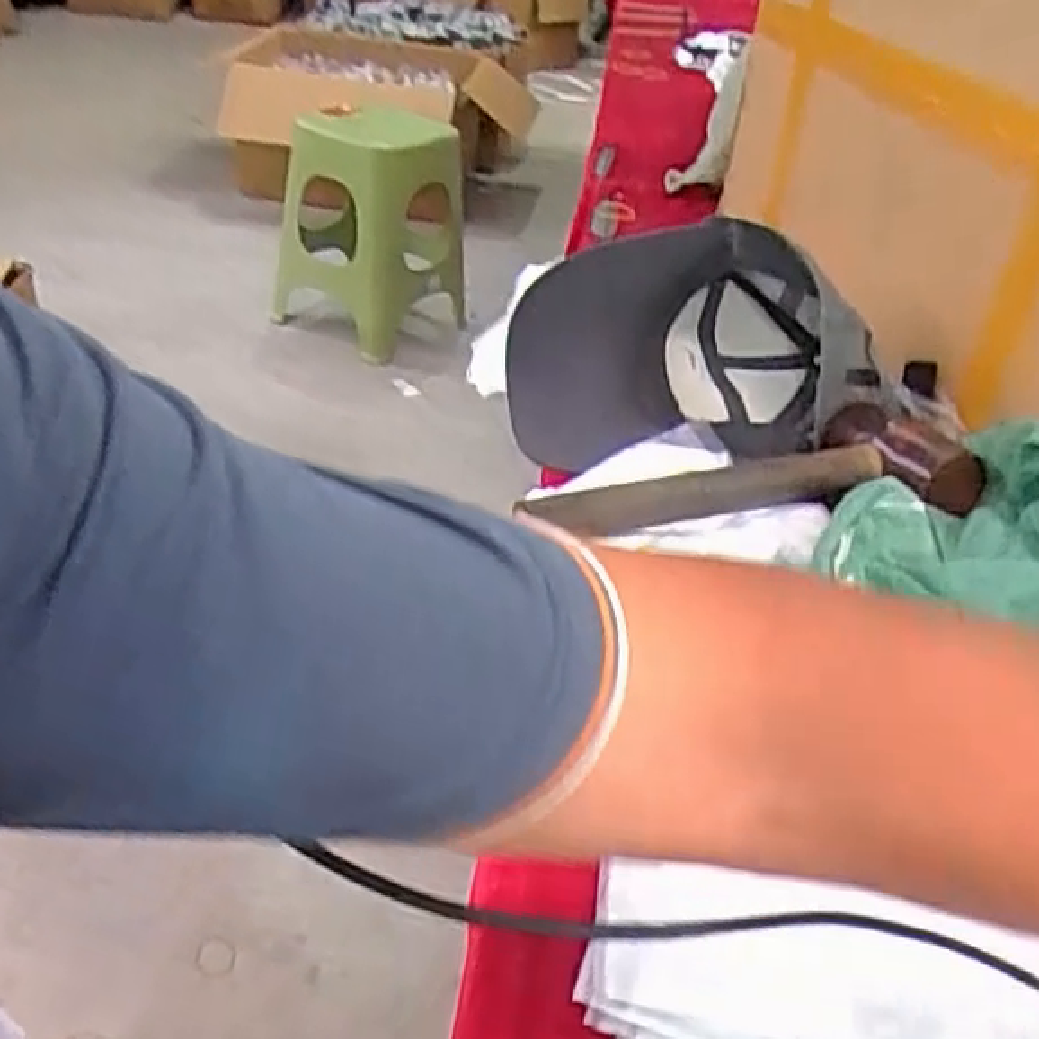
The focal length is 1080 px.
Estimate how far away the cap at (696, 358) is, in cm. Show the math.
Edges: (506, 367), (870, 333)
True size: about 25.9 cm
Apparent size = sqrt((870 - 506)^2 + (367 - 333)^2) = 366 px
Depth = focal length * true size / apparent size = 1080 * 25.9 / 366 = 76.4 cm
